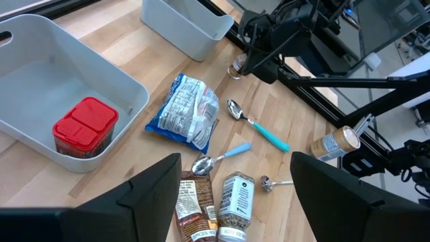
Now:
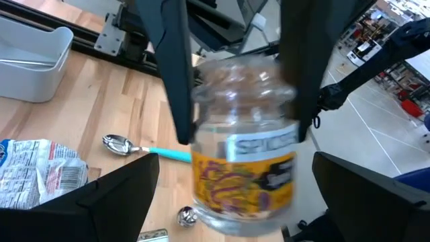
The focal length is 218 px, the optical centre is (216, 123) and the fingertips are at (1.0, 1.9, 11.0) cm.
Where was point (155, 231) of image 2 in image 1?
[247, 176]
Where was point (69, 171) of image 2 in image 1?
[210, 108]
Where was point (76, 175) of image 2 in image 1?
[213, 113]
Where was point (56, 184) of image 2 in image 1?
[202, 112]
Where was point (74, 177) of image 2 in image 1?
[212, 113]
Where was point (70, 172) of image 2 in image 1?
[211, 109]
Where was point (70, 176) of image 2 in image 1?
[210, 111]
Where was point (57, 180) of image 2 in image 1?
[203, 110]
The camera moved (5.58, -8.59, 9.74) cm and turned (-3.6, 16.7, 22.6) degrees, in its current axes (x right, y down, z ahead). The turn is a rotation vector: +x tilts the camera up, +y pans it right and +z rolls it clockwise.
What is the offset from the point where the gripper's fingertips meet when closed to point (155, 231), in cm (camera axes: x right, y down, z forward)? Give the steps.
In image 1: (247, 176)
Lens distortion: small
Without the rotation = (247, 176) rotated by (3.6, -16.7, -22.6) degrees = (200, 158)
Disparity in y = 158 − 231 = -73 px
Pixels from centre = 158 − 123 = 35 px
Depth = (focal length × move down − pixels from centre × move ahead) ÷ disparity = (218 × (-8.59) − 35 × 9.74) ÷ (-73) = (-1872.62 − 340.9) ÷ (-73) = -2213.52 ÷ (-73) = 30.3 cm
Right of the camera ≈ -8.6 cm
Down from the camera ≈ 15.2 cm
From the fingertips = (right, down, depth) − fingertips = (-8.6, 15.2, 30.3) − (1.0, 1.9, 11.0) = (-9.6, 13.3, 19.3) cm
Is that point where the fingertips would close? no
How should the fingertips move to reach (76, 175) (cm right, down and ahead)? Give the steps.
In image 1: (213, 113)
Lens distortion: small
Without the rotation = (213, 113) rotated by (3.6, -16.7, -22.6) degrees = (142, 114)
Disparity in x = 142 − 76 = 66 px
Pixels from centre = 142 − 216 = -74 px
Depth = (focal length × move right − pixels from centre × move ahead) ÷ disparity = (218 × 5.58 − (-74) × 9.74) ÷ 66 = (1216.44 − (-720.76)) ÷ 66 = 1937.2 ÷ 66 = 29.4 cm
Right of the camera ≈ -19.1 cm
Down from the camera ≈ 7.2 cm
From the fingertips = (right, down, depth) − fingertips = (-19.1, 7.2, 29.4) − (1.0, 1.9, 11.0) = (-20.1, 5.3, 18.4) cm
Is that point where the fingertips would close? no
